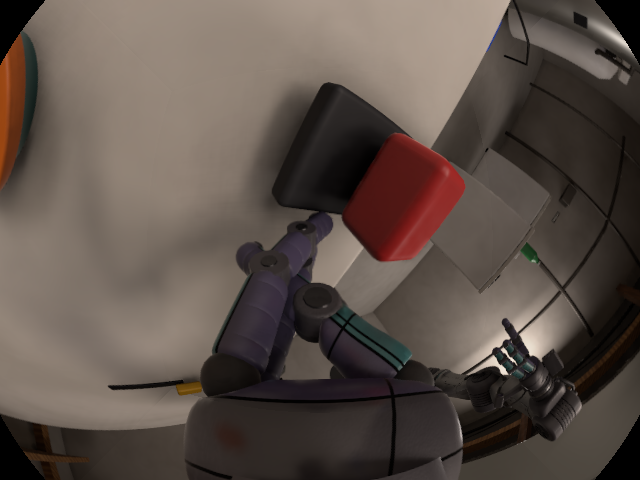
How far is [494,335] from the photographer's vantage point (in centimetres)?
218.6

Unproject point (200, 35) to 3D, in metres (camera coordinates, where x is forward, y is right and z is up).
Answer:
(0.041, -0.038, 0.065)

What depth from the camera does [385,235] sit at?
0.068 meters

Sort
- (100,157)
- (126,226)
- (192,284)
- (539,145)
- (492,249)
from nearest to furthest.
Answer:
(100,157), (126,226), (192,284), (492,249), (539,145)

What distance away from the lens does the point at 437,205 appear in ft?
0.207

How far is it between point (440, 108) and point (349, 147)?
0.095 metres

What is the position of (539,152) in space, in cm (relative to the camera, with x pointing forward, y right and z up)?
(171.1, 294.0, 117.2)

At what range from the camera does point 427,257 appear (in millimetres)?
3122

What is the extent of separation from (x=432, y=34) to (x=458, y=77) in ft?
0.143

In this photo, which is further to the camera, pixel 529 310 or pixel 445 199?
pixel 529 310

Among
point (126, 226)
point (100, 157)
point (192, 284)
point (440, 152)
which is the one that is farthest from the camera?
point (440, 152)

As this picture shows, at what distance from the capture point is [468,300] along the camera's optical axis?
2568 millimetres

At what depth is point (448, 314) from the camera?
2.783 metres

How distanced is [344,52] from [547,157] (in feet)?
11.584

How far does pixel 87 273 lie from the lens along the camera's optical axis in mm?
67

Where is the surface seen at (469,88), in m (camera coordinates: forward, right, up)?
(1.147, 1.172, 1.188)

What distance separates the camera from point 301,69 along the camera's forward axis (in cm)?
6.6

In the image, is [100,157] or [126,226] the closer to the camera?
[100,157]

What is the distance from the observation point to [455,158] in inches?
67.50

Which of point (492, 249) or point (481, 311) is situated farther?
point (481, 311)

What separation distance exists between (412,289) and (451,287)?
67.3 centimetres

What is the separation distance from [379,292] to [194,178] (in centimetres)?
335.4

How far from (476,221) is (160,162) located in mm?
1961
